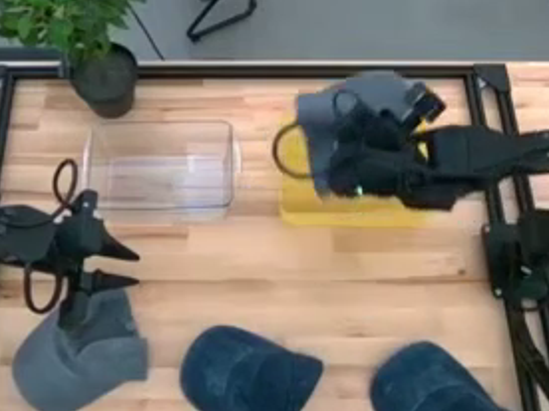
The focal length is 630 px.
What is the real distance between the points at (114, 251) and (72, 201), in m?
0.11
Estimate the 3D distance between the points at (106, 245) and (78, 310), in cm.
11.3
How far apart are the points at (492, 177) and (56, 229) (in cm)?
51.5
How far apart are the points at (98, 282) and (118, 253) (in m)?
0.08
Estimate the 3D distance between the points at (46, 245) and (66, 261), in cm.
3.3
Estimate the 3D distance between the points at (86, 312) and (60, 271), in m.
0.07
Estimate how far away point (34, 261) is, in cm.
77.5
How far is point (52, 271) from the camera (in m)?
0.79
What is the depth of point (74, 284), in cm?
79.8
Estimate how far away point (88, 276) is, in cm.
79.6
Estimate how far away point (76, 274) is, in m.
0.81
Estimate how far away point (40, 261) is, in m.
0.78
